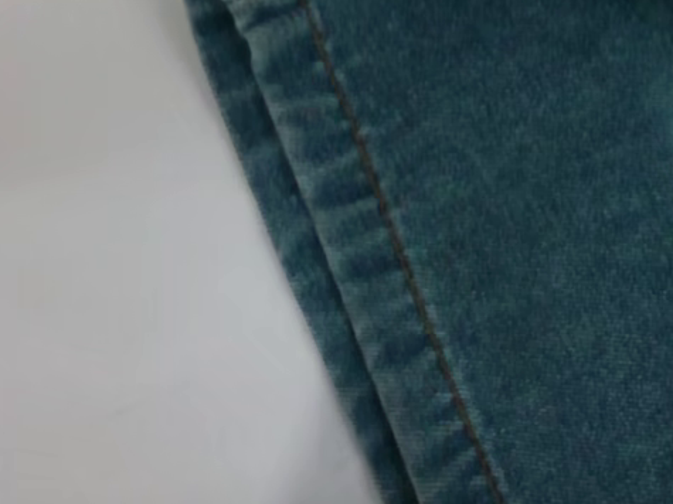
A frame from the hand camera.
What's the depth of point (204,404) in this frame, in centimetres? 20.1 centimeters.
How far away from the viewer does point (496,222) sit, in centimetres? 19.3 centimeters.
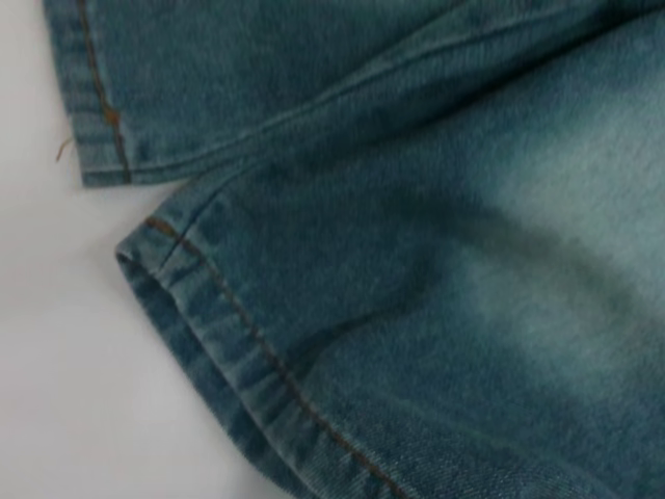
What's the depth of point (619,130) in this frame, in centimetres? 21.1 centimeters.
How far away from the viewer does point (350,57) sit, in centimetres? 22.5 centimeters.
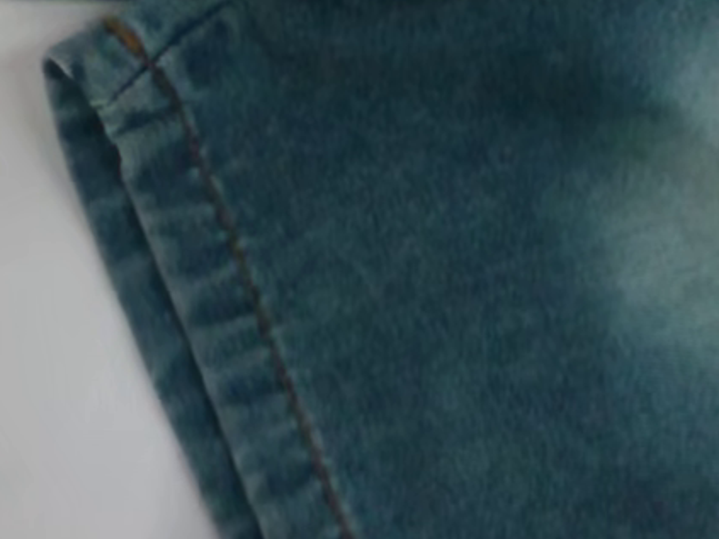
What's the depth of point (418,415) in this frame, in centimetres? 21.7 centimeters.
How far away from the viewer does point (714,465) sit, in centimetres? 22.1 centimeters.
